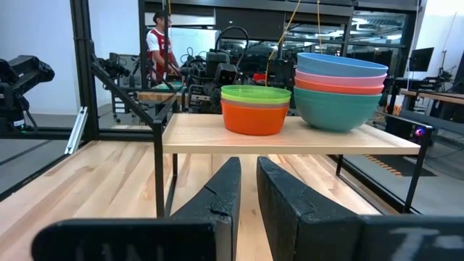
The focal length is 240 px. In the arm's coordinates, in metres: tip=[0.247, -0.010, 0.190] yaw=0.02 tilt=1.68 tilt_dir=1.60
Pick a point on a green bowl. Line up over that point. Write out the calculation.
Green bowl: pixel (263, 101)
Where the gripper would land: below the picture
Error right in the picture ≈ 0.039 m
Error up in the picture ≈ 0.251 m
Picture right, in the arm's axes = (cos(yaw), sin(yaw)) = (cos(0.02), sin(0.02)) = (1.000, 0.020)
Picture up, in the arm's axes = (-sin(yaw), cos(yaw)) = (-0.020, 1.000)
Move = error right × picture right + error up × picture up = 0.039 × (1.000, 0.020) + 0.251 × (-0.020, 1.000) = (0.034, 0.252) m
New position = tip + move = (0.247, -0.010) + (0.034, 0.252) = (0.281, 0.242) m
Distance to move = √(0.034² + 0.252²) = 0.254 m
Lined up already (within 0.02 m)? 0.254 ≥ 0.02, so no
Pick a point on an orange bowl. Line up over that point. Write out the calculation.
Orange bowl: pixel (258, 122)
Where the gripper would land: below the picture
Error right in the picture ≈ 0.035 m
Error up in the picture ≈ 0.254 m
Picture right, in the arm's axes = (cos(yaw), sin(yaw)) = (cos(0.02), sin(0.02)) = (1.000, 0.020)
Picture up, in the arm's axes = (-sin(yaw), cos(yaw)) = (-0.020, 1.000)
Move = error right × picture right + error up × picture up = 0.035 × (1.000, 0.020) + 0.254 × (-0.020, 1.000) = (0.030, 0.255) m
New position = tip + move = (0.247, -0.010) + (0.030, 0.255) = (0.277, 0.245) m
Distance to move = √(0.030² + 0.255²) = 0.257 m
Lined up already (within 0.02 m)? 0.257 ≥ 0.02, so no
